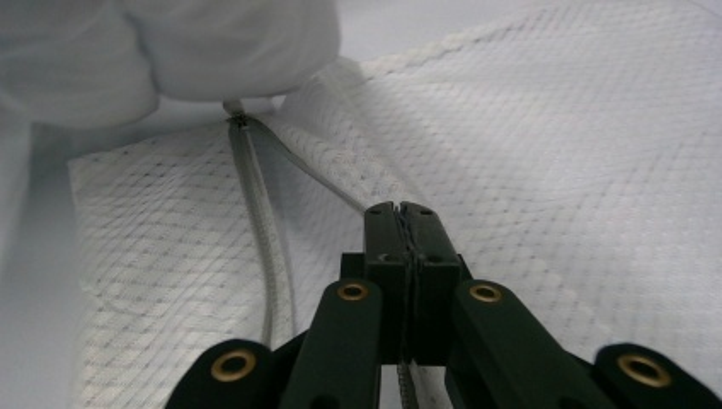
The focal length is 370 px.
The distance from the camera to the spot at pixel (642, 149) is 16.5 cm.
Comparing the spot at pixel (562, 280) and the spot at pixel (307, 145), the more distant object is the spot at pixel (307, 145).
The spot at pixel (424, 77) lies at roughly 21.6 cm from the camera.
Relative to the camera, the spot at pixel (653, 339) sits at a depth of 11.9 cm.
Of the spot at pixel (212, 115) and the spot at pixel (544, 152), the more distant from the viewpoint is the spot at pixel (212, 115).
